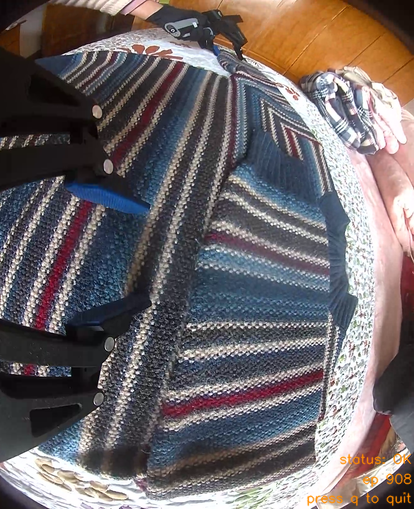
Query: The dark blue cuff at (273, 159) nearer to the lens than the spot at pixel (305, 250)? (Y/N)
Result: N
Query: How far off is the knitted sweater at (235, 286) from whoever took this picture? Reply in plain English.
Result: That's 13.3 centimeters.
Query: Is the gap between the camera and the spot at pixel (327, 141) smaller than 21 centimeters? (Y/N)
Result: N
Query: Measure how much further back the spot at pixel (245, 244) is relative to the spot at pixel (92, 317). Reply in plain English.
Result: by 7.3 centimeters
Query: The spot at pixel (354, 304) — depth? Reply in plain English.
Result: Around 18.1 centimeters.
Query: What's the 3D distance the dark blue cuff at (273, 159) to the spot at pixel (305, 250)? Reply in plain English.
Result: About 10.9 centimeters.
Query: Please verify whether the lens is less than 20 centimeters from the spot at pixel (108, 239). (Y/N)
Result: Y
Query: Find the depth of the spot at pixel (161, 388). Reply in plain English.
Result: I'd estimate 10.4 centimeters.
